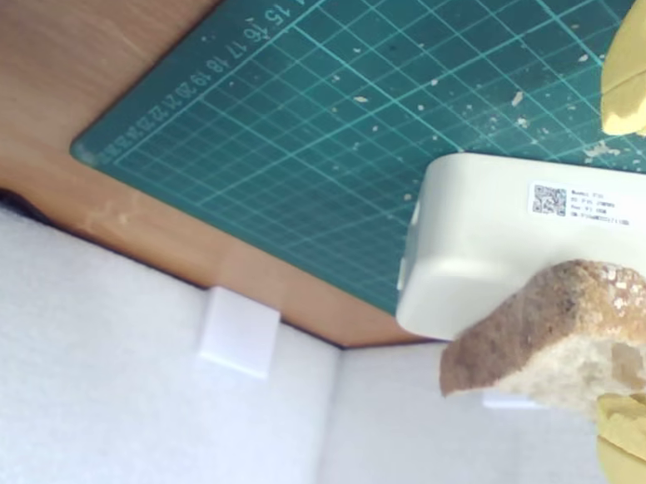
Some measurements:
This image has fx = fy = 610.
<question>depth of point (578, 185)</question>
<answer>~295 millimetres</answer>
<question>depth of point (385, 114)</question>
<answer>~290 millimetres</answer>
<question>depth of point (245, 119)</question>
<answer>~312 millimetres</answer>
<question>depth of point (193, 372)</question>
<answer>~549 millimetres</answer>
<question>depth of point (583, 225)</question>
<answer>~287 millimetres</answer>
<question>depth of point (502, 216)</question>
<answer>~289 millimetres</answer>
